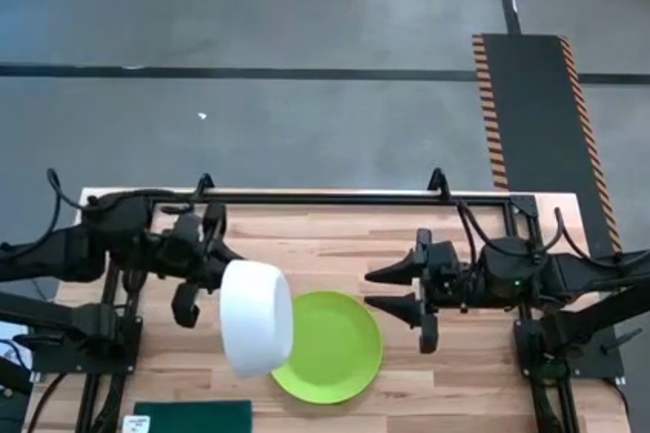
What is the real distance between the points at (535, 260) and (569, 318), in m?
0.37
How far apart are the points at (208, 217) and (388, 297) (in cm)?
28.2
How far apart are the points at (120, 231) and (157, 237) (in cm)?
8.0
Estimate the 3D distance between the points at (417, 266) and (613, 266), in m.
0.26
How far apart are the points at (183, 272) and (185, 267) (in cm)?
1.5
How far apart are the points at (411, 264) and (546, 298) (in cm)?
18.1
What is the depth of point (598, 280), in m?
0.66
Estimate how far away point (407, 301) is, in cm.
66.1
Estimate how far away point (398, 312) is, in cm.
69.1
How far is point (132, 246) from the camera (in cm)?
64.5
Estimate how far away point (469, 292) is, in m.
0.66
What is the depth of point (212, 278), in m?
0.70
